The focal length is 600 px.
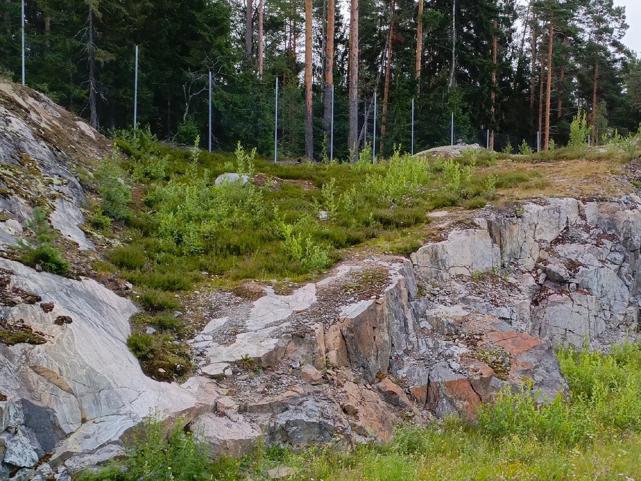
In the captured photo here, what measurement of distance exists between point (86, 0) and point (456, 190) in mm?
14598

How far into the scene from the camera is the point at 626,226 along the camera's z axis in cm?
1603

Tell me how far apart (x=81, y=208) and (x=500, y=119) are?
3173 centimetres

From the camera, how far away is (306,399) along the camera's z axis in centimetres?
892

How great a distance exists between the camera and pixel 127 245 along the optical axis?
12.6m

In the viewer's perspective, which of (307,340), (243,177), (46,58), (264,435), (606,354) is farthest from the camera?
(46,58)

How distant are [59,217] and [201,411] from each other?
5.42m

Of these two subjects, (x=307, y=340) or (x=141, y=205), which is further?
(x=141, y=205)

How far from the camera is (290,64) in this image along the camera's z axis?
1373 inches

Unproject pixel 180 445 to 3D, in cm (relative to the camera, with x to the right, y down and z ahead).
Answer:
(-168, 252, 750)

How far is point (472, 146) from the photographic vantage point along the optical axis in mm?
23666

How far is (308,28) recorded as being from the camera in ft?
86.9

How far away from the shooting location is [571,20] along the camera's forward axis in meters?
37.4

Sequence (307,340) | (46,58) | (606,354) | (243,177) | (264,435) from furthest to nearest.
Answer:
(46,58), (243,177), (606,354), (307,340), (264,435)

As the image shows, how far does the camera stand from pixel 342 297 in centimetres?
1098

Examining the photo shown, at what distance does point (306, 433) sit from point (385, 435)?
1271mm

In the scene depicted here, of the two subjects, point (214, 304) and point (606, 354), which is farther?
point (606, 354)

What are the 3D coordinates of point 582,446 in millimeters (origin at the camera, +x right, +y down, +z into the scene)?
(4067, 3199, 8719)

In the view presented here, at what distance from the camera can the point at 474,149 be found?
22275 millimetres

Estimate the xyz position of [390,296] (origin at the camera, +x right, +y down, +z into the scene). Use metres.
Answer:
(1.33, 1.05, 11.06)

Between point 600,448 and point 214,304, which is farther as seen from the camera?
point 214,304

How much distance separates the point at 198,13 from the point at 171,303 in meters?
20.0

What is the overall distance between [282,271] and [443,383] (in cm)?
393
